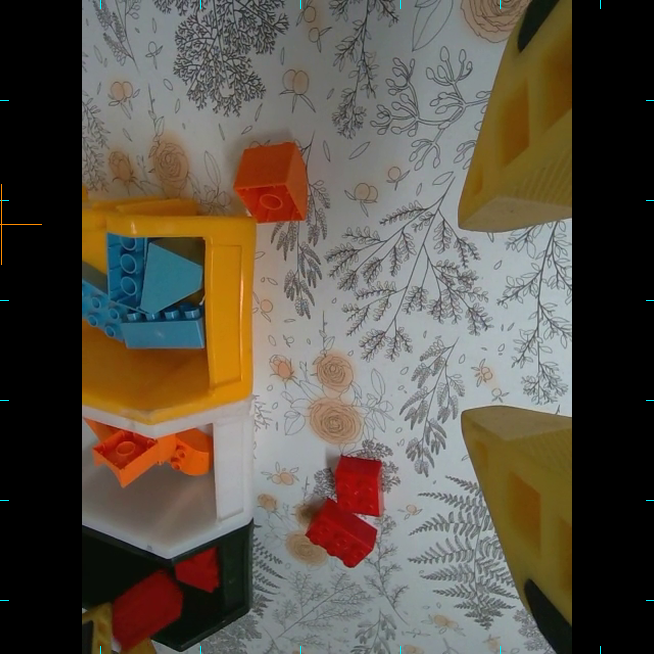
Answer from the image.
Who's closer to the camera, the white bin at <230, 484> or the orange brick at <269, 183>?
In the depth comparison of the white bin at <230, 484> and the orange brick at <269, 183>, the closer one is the orange brick.

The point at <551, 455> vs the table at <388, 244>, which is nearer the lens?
Measured from the camera, the closer of the point at <551, 455> and the table at <388, 244> is the point at <551, 455>.

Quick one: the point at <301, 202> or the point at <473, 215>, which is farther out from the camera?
For the point at <473, 215> versus the point at <301, 202>, the deeper object is the point at <301, 202>.

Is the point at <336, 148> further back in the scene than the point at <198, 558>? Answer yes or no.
no

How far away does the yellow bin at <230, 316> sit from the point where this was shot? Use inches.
The camera is separated from the yellow bin at <230, 316> by 9.4 in.

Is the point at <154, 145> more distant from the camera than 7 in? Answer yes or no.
yes

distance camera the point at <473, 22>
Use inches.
The point at <473, 22> lies at roughly 7.2 in from the camera.

